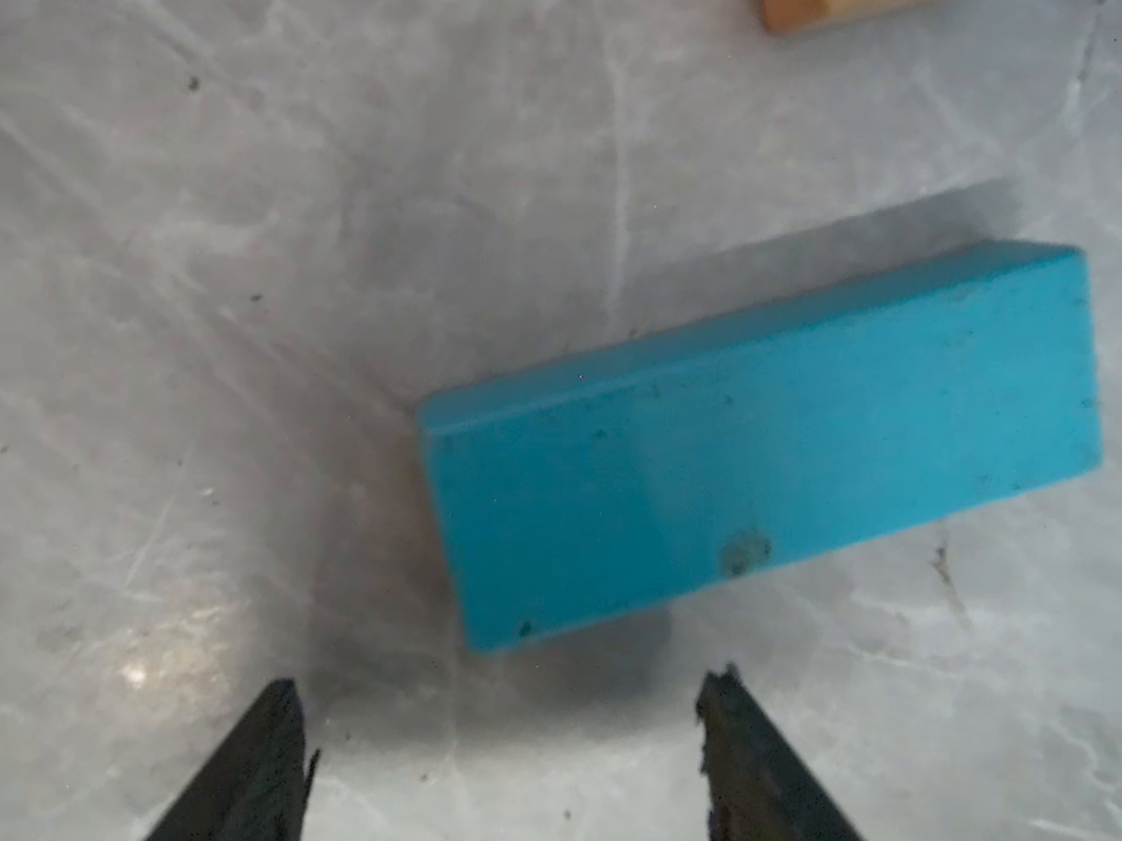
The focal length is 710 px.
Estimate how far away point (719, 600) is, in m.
0.112
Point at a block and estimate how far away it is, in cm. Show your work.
Position in the image: (693, 455)
Endpoints: (440, 529), (1091, 350)
Size in pixels = √((1091 − 440)² + (529 − 350)²) = 675 px
Real size ≈ 8.8 cm
Depth = focal length × real size ÷ size in pixels = 710 × 8.8 ÷ 675 = 9.3 cm
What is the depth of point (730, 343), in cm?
9.2
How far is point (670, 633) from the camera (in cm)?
11.2
